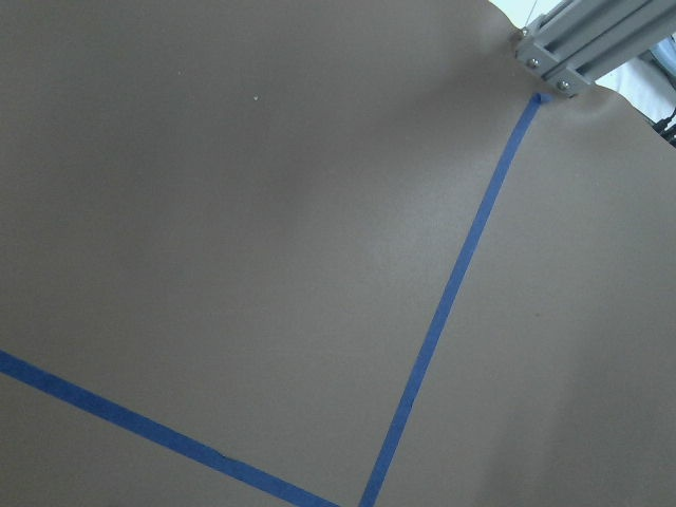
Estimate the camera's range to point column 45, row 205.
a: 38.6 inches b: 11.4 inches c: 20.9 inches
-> b
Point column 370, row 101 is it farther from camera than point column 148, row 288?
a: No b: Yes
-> b
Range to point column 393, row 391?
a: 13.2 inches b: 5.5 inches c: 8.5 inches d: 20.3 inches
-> a
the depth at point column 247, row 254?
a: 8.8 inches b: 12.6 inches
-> b
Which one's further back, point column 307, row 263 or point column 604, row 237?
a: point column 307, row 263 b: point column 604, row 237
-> b
